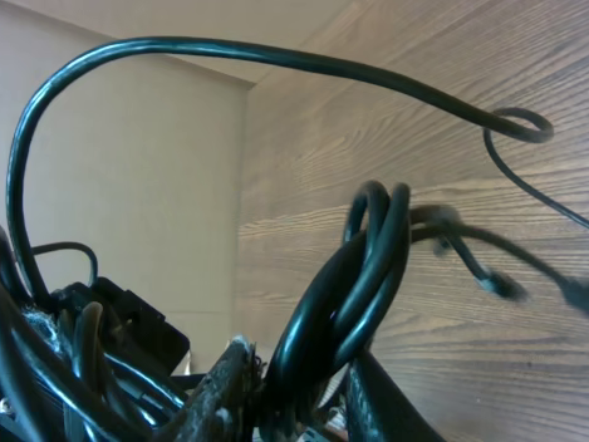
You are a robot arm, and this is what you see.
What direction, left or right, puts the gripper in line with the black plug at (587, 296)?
right

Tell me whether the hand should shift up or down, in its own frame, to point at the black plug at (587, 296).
down

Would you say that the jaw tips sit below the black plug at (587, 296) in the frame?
yes

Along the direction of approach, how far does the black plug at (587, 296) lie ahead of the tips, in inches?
8.9

